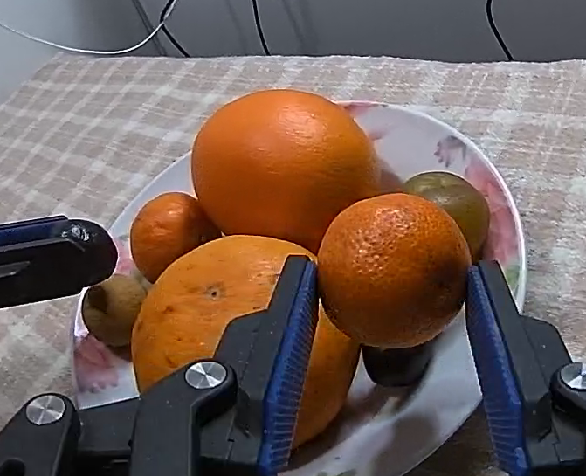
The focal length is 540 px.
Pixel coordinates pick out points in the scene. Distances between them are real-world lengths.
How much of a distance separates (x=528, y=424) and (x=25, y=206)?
0.365 metres

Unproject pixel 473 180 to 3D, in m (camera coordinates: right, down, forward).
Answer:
(0.065, -0.020, 0.185)

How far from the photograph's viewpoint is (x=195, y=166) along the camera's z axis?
210 mm

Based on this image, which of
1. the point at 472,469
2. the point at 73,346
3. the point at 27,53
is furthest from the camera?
the point at 27,53

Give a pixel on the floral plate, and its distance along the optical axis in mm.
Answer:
(453,146), 197 mm

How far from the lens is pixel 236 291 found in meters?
0.153

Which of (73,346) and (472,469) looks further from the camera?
(73,346)

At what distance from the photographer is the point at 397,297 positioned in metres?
0.112

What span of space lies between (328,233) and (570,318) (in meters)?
0.103

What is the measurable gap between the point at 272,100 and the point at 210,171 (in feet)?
0.115

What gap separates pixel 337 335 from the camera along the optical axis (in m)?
0.152

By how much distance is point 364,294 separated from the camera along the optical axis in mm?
114

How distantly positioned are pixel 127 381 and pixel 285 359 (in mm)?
127

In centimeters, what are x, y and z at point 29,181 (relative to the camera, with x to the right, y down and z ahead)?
(-20.2, -3.4, 37.5)

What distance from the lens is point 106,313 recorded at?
0.197m

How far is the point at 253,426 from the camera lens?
0.081 m

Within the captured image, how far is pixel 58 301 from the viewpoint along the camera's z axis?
27.9cm

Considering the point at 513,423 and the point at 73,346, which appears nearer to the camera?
the point at 513,423
